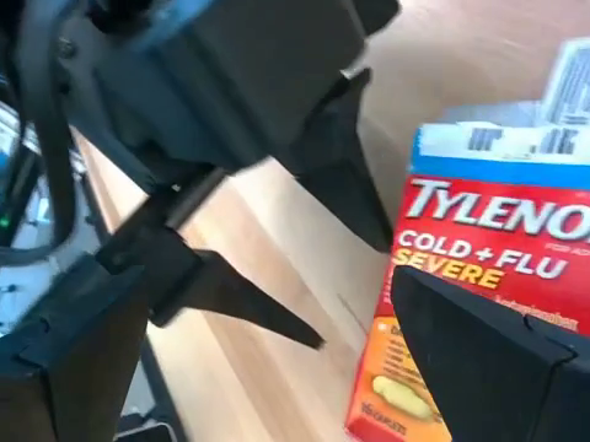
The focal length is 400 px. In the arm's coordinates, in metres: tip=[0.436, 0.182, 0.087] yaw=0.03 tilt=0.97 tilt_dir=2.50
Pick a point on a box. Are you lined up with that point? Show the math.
Box: pixel (518, 225)
Going straight down, the gripper lands at: (432, 292)
Gap right in the image ≈ 0.039 m
Gap up in the image ≈ 0.021 m
Image right, in the arm's axes = (cos(yaw), sin(yaw)) = (cos(0.03), sin(0.03)) = (1.000, 0.030)
Image up, in the arm's axes = (-sin(yaw), cos(yaw)) = (-0.030, 1.000)
Move = gap right · image right + gap up · image up = 0.039 · (1.000, 0.030) + 0.021 · (-0.030, 1.000) = (0.038, 0.022) m
Goal = tip + move = (0.436, 0.182) + (0.038, 0.022) = (0.474, 0.204) m
Distance to move = √(0.038² + 0.022²) = 0.044 m
Lined up (within 0.02 m)? 0.044 ≥ 0.02, so no
